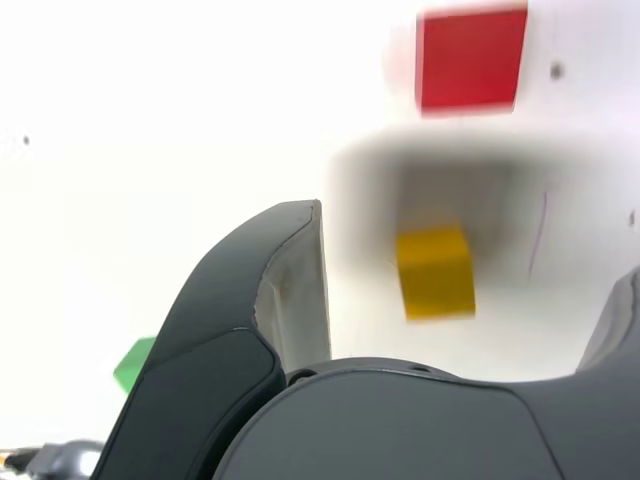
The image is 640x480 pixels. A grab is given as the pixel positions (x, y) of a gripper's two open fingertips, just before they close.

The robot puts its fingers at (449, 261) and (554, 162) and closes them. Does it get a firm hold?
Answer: No

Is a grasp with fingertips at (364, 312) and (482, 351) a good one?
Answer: No

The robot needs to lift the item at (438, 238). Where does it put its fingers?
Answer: [[382, 271], [484, 258]]

